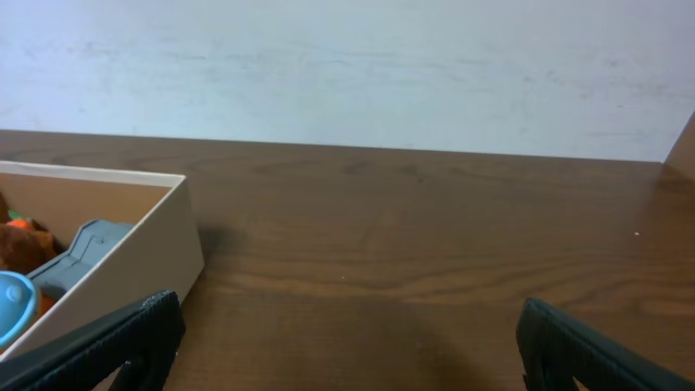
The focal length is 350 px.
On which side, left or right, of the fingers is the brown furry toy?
Left
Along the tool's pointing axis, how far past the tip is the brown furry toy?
16.0cm
